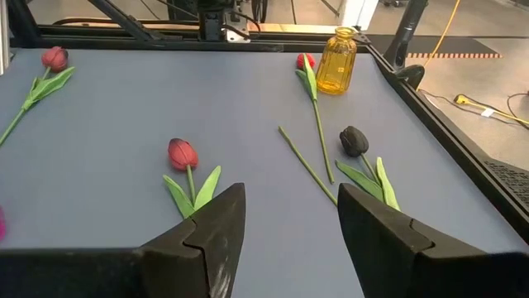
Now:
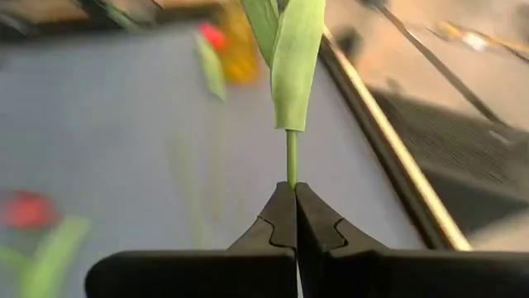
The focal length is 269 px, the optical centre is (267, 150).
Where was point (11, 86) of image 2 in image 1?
[116, 61]
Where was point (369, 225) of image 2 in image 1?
[444, 194]
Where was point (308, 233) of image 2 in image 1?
on the gripper
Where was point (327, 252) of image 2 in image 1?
on the gripper
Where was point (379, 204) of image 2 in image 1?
[449, 181]
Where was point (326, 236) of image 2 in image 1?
on the gripper
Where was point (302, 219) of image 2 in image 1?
on the gripper
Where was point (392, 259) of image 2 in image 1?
on the gripper
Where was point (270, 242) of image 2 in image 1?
on the gripper
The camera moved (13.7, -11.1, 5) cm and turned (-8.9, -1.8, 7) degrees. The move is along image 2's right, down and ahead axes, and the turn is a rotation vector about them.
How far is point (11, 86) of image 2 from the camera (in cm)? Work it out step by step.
In image 1: (116, 61)
Lens distortion: small
With the camera's turn undone = (116, 61) rotated by (8.9, 1.8, -7) degrees = (106, 34)
Parallax in x = 106 − 11 = 95 px
Pixels from centre = 106 − 267 = -161 px
Depth = (focal length × move right − pixels from centre × move ahead) / parallax = (269 × 13.7 − (-161) × 5) / 95 = (3685.3 − (-805)) / 95 = 4490.3 / 95 = 47.3 cm
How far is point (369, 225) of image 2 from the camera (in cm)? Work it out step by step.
In image 1: (444, 194)
Lens distortion: small
With the camera's turn undone = (444, 194) rotated by (8.9, 1.8, -7) degrees = (457, 130)
Parallax in y = 130 − 225 = -95 px
Pixels from centre = 130 − 150 = -20 px
Depth = (focal length × move down − pixels from centre × move ahead) / parallax = (269 × (-11.1) − (-20) × 5) / (-95) = (-2985.9 − (-100)) / (-95) = -2885.9 / (-95) = 30.4 cm
